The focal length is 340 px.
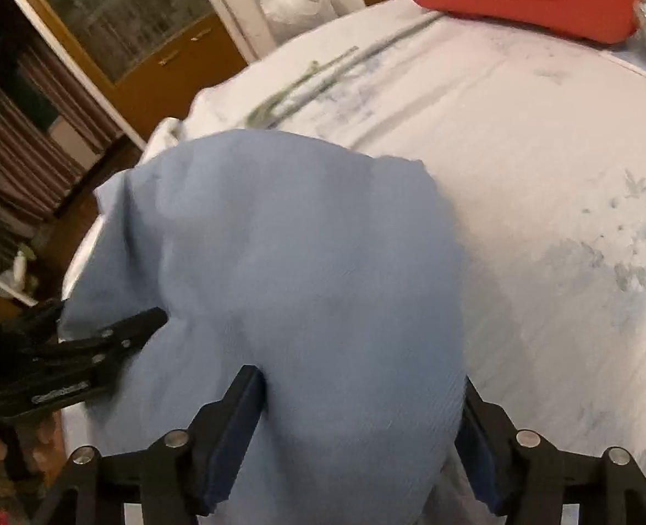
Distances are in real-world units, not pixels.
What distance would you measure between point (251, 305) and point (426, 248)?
7.4cm

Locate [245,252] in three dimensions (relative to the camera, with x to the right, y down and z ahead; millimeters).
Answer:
(-36, -5, 153)

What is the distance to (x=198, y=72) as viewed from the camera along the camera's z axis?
51.74 inches

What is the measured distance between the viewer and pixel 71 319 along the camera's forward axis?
0.553 ft

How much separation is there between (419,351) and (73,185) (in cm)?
426.7

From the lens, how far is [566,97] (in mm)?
179

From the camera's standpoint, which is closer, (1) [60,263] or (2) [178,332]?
(2) [178,332]

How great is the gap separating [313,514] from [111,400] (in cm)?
14.4

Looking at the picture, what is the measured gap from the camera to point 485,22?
0.277 m

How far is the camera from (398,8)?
0.367m

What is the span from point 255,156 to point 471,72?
0.198 meters

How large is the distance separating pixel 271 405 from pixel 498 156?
0.595 feet

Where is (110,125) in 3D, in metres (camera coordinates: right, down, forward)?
(-2.281, -1.481, 2.855)

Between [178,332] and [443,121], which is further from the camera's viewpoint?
[443,121]

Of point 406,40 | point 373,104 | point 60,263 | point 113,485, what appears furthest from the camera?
point 60,263

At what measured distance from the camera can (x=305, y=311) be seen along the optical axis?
0.124 meters

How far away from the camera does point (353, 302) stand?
119mm

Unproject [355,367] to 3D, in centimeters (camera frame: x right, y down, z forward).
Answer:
(1.0, 3.4, 10.5)

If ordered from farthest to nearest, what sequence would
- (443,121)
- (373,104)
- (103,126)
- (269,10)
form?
(103,126), (269,10), (373,104), (443,121)

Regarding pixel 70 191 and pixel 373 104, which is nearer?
pixel 373 104

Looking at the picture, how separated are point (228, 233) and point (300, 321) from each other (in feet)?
0.216

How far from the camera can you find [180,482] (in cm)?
5.7

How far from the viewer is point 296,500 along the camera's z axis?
0.096m
